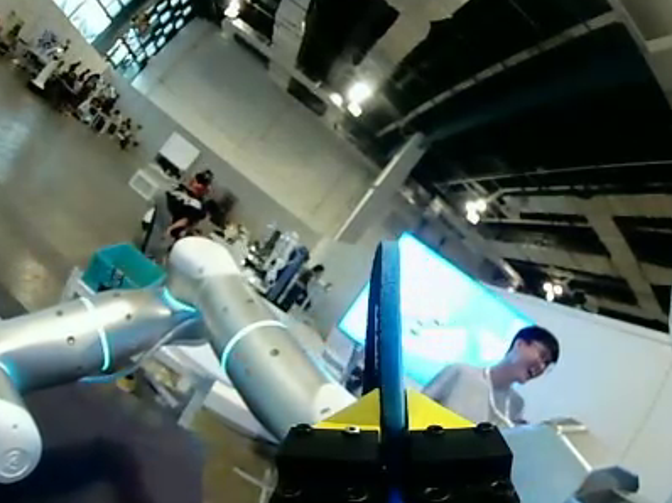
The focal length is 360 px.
- closer to camera: the point at 527,21 or the point at 299,176?
= point at 527,21
- Need to know if the point at 603,355 is further from the camera than the point at 157,80. Reply YES or NO.
= NO
- The point at 573,91 is how far from the camera? I need it in feet. Round it.
= 11
- Depth to the point at 309,135, please. I need it in feet. Round it.
= 24
- For this image, determine the depth of the point at 363,221. I need it in feet. Round it.
= 23
- Between the point at 573,91 and the point at 603,355, what's the distance? I need it in feet. Round it.
= 11
- Give me the direct distance from the point at 363,221 to the point at 309,135. I need it in feet. Round it.
= 7
